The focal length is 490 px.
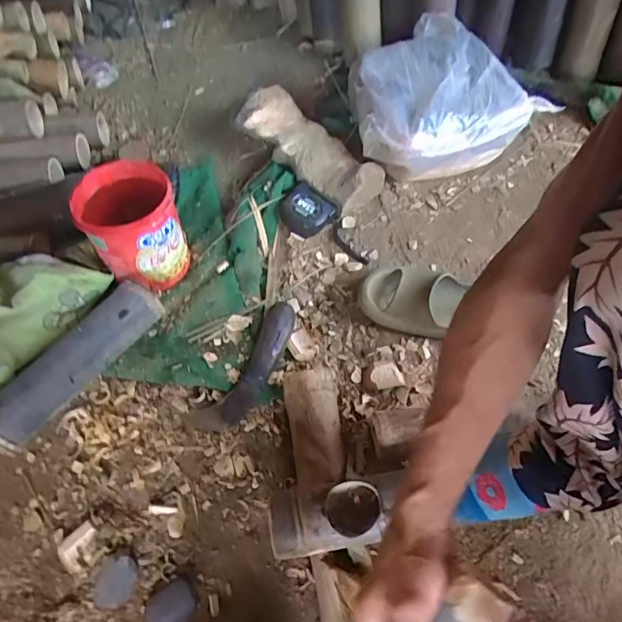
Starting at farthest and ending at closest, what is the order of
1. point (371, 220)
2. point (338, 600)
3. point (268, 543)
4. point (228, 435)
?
point (371, 220), point (228, 435), point (268, 543), point (338, 600)

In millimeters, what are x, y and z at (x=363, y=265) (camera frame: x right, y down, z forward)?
(88, -77, 823)

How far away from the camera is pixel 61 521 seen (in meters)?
0.623

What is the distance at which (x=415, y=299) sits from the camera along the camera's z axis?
0.738m

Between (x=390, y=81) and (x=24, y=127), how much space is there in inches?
25.62

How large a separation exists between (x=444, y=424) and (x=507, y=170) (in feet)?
2.380

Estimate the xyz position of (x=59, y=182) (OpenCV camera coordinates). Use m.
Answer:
(-0.425, -0.216, 0.832)

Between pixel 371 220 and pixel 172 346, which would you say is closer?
pixel 172 346

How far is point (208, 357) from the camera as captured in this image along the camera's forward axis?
2.315 ft

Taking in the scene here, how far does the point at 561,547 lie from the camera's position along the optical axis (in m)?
0.594

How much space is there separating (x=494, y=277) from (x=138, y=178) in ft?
1.864

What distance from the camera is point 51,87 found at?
94.6 cm

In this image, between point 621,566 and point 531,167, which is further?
point 531,167

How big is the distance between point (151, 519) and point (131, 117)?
2.572 ft

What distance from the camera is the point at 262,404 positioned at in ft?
2.261

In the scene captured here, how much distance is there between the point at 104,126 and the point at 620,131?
88.8 centimetres

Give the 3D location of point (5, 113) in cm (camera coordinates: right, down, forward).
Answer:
(-51.5, -33.3, 83.3)

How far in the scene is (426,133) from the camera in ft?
2.744

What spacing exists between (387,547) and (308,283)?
505 millimetres

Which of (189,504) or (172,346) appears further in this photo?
(172,346)

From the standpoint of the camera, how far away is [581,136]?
1.000 m

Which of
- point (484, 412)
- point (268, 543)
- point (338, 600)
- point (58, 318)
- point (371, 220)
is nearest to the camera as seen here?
point (484, 412)

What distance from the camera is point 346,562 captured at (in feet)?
1.908
